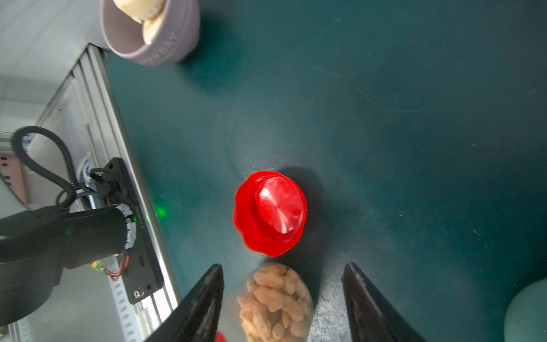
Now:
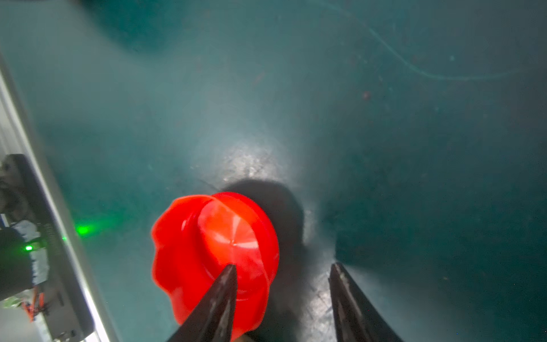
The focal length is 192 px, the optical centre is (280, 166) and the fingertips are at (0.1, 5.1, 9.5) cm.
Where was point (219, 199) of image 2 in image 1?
[274, 175]
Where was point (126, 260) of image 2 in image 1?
[197, 227]
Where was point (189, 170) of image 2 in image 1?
[248, 163]
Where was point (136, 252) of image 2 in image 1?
[205, 220]
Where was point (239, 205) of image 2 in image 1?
[285, 179]
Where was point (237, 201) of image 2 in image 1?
[285, 177]
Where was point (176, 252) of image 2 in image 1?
[245, 208]
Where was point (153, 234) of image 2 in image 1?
[235, 195]
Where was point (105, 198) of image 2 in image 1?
[185, 185]
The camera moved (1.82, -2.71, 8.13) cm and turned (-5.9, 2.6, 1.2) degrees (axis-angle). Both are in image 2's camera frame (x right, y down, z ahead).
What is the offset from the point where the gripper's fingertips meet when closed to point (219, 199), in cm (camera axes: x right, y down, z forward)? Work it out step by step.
Same point in image 1: (274, 175)
Lens distortion: small
Without the rotation = (274, 175) rotated by (5.9, -2.6, -1.2) degrees = (265, 155)
Disparity in x = 265 − 219 = 46 px
Pixels from centre = 265 − 280 = -15 px
Depth = (focal length × move right − pixels from centre × move ahead) / disparity = (192 × 1.82 − (-15) × 8.13) / 46 = (349.44 − (-121.95)) / 46 = 471.39 / 46 = 10.2 cm
Right of the camera = (x − centre x) × depth / focal length = (219 − 280) × 10.2 / 192 = -3.2 cm
Down from the camera = (y − centre y) × depth / focal length = (199 − 166) × 10.2 / 192 = 1.8 cm
Offset = (right, down, depth) − fingertips = (-3.2, 1.8, 10.2) − (0.1, 5.1, 9.5) = (-3.3, -3.3, 0.7) cm
Between the fingers? no
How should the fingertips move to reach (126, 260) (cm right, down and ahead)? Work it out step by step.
Same point in image 1: (197, 227)
Lens distortion: small
Without the rotation = (197, 227) rotated by (5.9, -2.6, -1.2) degrees = (190, 209)
Disparity in x = 190 − 126 = 64 px
Pixels from centre = 190 − 280 = -90 px
Depth = (focal length × move right − pixels from centre × move ahead) / disparity = (192 × 1.82 − (-90) × 8.13) / 64 = (349.44 − (-731.7)) / 64 = 1081.14 / 64 = 16.9 cm
Right of the camera ≈ -13.6 cm
Down from the camera ≈ 7.7 cm
Offset = (right, down, depth) − fingertips = (-13.6, 7.7, 16.9) − (0.1, 5.1, 9.5) = (-13.7, 2.6, 7.4) cm
Between the fingers? no
